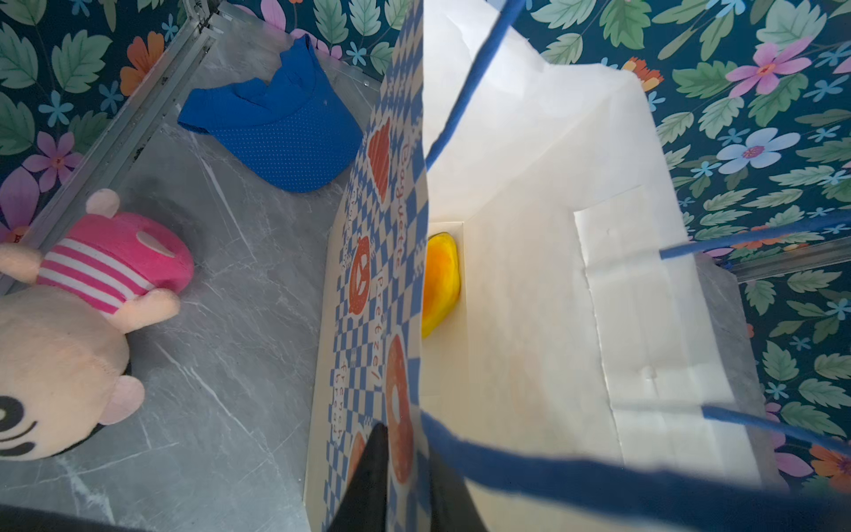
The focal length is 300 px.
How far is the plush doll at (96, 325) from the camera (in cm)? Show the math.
Real span ~ 17.4 cm
Opposite edges: (96, 192), (96, 425)
Apparent span = 425 - 192 = 233 px
Depth = focal length * real span / apparent span = 300 * 17.4 / 233 = 22.4 cm
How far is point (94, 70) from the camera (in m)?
0.329
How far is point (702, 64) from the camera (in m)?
0.390
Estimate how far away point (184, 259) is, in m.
0.274
